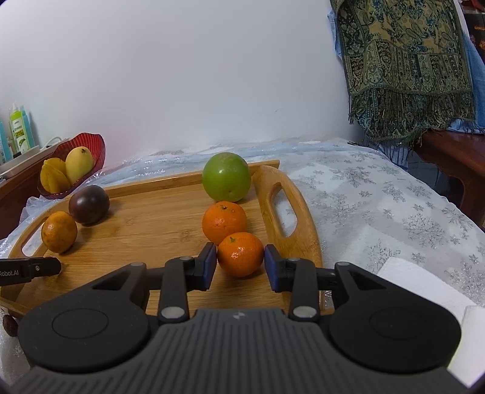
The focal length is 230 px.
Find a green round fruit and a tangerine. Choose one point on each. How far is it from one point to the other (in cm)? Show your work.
Green round fruit: pixel (226, 175), depth ≈ 24.3 cm
Tangerine: pixel (239, 252), depth ≈ 13.7 cm
Gap in the image plane ≈ 5.7 cm
Depth gap = 24.3 − 13.7 = 10.6 cm
Straight-line distance = √(gap in the image plane² + depth gap²) = √(5.7² + 10.6²) = 12.0 cm
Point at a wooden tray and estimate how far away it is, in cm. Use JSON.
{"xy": [152, 223], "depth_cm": 25.2}
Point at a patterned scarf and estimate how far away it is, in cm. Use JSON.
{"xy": [405, 58], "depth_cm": 43.2}
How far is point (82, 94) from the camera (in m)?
0.56
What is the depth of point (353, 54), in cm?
49.9
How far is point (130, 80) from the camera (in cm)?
56.2
